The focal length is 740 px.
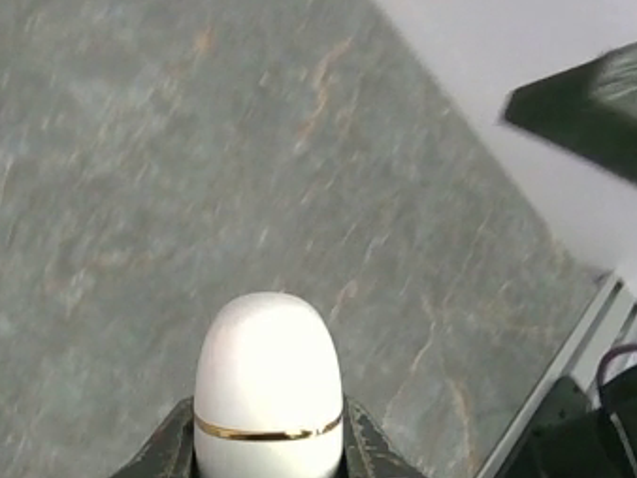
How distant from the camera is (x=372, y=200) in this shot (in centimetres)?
59.2

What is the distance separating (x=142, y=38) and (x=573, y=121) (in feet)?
1.137

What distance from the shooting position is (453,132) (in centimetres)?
73.2

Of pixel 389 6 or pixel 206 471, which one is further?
pixel 389 6

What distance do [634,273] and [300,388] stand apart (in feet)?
2.448

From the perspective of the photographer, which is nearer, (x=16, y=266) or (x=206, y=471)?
(x=206, y=471)

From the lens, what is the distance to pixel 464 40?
771 millimetres

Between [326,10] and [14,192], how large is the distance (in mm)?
399

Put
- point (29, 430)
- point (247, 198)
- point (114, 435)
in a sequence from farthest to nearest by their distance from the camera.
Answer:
point (247, 198)
point (114, 435)
point (29, 430)

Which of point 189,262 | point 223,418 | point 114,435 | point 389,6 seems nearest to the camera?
point 223,418

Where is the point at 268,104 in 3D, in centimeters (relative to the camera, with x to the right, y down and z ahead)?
(-3.8, -10.1, 57.5)

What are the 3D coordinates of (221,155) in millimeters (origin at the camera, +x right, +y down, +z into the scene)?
(-67, -56, 512)

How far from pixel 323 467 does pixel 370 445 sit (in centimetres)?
1.3

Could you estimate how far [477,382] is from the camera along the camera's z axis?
55.4cm

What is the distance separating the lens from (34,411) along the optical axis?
1.108ft

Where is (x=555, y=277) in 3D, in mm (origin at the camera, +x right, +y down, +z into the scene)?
(223, 37, 708)

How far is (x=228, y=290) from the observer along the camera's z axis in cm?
45.2

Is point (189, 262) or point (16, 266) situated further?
point (189, 262)

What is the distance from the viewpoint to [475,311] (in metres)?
0.601

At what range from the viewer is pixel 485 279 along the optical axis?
63.2 centimetres

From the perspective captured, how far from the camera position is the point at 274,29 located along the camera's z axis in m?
0.634

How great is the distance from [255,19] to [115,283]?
303 mm

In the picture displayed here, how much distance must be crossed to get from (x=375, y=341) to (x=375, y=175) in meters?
0.160
